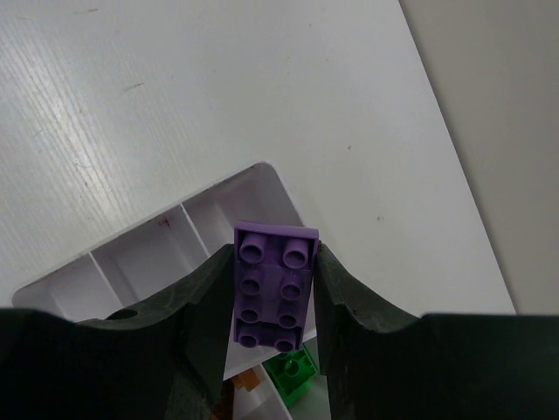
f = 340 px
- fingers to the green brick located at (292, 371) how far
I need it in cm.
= 16.4
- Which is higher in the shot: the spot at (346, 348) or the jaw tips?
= the jaw tips
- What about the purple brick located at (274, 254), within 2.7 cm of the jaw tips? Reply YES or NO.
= YES
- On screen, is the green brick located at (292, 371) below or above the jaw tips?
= below
